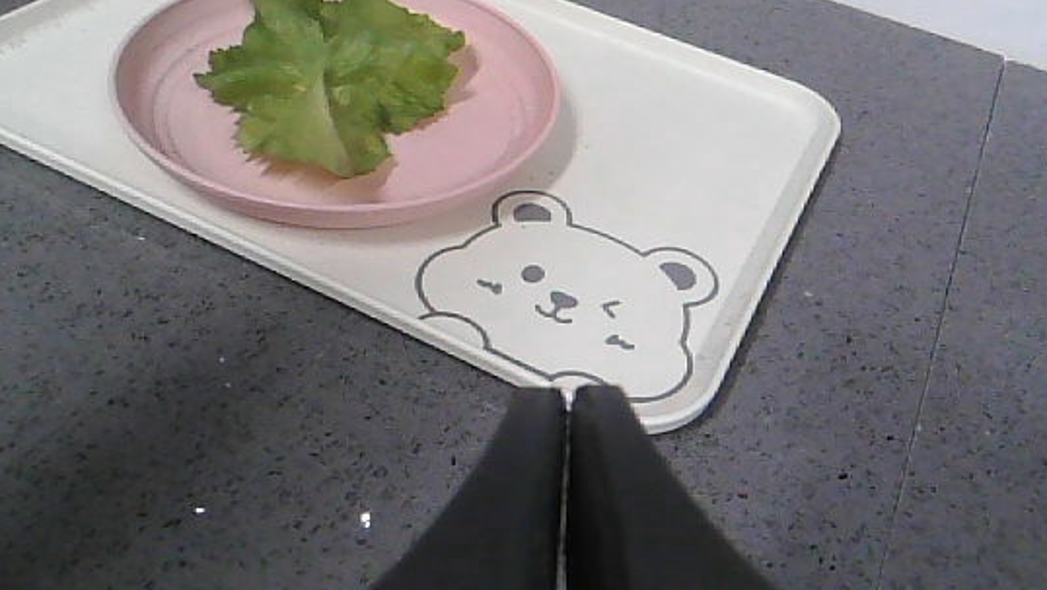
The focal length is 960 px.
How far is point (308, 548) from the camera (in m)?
0.28
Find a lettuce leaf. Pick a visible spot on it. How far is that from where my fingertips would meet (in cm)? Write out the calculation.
Where the fingertips would meet: pixel (576, 453), depth ≈ 12.0 cm
Lettuce leaf: pixel (324, 76), depth ≈ 43.1 cm
Ahead = object depth - fingertip depth = 43.1 - 12.0 = 31.1 cm
Right of the fingertips ≈ -11.3 cm
Down from the fingertips ≈ -9.1 cm
Straight-line distance = sqrt(ahead^2 + right^2 + down^2) = sqrt(31.1^2 + (-11.3)^2 + (-9.1)^2) = 34.3 cm
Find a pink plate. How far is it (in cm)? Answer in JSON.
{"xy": [501, 111], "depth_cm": 46.5}
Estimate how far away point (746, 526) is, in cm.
31.7
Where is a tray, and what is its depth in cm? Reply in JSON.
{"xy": [617, 261], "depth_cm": 40.5}
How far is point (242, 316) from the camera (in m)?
0.35
